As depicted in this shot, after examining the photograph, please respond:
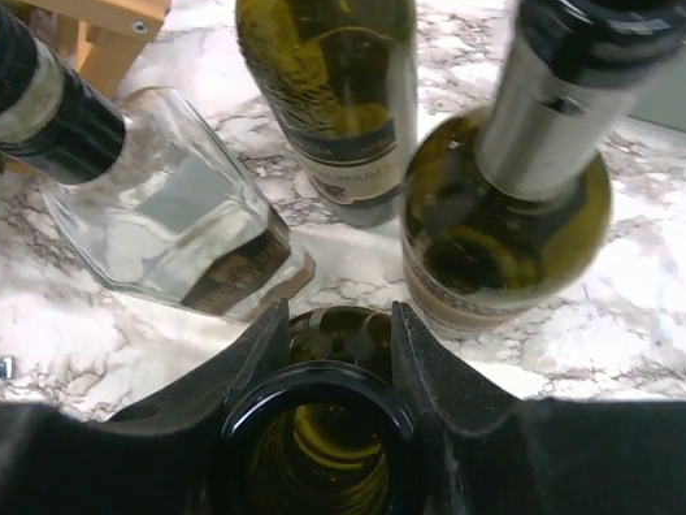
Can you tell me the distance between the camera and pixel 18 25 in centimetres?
11.5

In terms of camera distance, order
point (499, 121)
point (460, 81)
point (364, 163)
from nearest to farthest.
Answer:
point (499, 121), point (364, 163), point (460, 81)

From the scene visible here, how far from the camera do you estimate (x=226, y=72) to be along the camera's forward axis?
41.9 cm

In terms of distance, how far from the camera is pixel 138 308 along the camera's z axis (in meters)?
0.38

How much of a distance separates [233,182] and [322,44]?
60mm

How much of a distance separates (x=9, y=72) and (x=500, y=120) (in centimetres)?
10.9

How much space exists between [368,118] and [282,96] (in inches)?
1.49

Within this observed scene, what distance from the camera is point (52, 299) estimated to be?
393 millimetres

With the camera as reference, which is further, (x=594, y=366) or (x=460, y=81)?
(x=460, y=81)

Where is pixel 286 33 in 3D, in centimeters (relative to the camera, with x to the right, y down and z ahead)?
(-2.1, -8.2, 18.5)

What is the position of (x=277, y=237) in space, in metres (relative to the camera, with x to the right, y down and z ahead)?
(-0.029, -0.009, 0.232)

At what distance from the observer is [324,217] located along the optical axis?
0.38m

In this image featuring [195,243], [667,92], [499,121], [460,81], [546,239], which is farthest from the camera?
[460,81]

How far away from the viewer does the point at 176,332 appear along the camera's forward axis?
375 millimetres

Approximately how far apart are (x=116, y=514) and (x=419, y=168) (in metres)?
0.15

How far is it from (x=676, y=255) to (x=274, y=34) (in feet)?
1.01

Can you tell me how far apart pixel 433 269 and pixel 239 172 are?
0.08 metres

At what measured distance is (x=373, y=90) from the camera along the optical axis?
0.677 ft

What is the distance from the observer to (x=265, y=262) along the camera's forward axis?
0.24 m

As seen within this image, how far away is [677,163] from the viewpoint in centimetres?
35.4

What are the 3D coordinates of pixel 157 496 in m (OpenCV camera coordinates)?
(-0.016, 0.021, 0.046)

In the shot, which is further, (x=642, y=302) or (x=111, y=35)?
(x=642, y=302)

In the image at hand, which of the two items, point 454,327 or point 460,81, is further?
point 460,81
